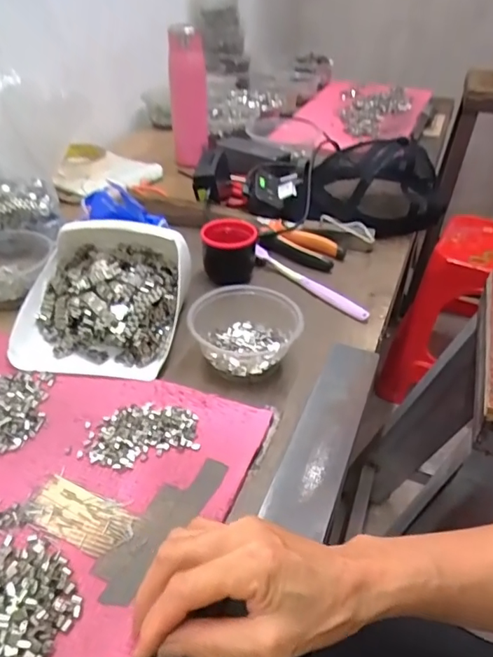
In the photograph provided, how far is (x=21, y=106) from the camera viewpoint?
625mm

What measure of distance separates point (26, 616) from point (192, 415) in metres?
0.182

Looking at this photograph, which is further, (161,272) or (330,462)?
(161,272)

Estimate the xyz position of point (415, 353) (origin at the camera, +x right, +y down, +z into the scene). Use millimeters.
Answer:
(444, 65, 1332)

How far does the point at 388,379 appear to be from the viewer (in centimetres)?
141.3

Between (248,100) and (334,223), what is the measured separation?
543 mm

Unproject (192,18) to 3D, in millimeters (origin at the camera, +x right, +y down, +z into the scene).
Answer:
(-123, -713, 1168)

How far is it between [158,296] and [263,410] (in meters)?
0.161

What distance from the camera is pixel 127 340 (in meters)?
0.489

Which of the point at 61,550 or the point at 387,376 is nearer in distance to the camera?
the point at 61,550

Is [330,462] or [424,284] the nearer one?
[330,462]

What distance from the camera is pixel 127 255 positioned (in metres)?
0.537

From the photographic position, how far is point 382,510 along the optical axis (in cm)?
114.8

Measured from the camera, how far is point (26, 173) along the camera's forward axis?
2.195 ft

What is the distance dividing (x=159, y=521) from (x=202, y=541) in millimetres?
78

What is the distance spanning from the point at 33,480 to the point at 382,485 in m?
0.896

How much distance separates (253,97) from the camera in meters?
1.058

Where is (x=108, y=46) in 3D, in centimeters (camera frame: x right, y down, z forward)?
(-31.6, -64.8, 116.7)

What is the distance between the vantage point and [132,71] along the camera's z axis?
1.189 metres

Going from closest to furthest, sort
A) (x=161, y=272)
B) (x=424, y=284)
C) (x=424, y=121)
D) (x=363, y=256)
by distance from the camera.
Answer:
(x=161, y=272)
(x=363, y=256)
(x=424, y=121)
(x=424, y=284)

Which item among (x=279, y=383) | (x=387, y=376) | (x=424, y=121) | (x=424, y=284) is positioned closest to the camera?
(x=279, y=383)

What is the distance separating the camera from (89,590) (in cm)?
31.8

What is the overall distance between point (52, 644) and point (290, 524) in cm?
16.6
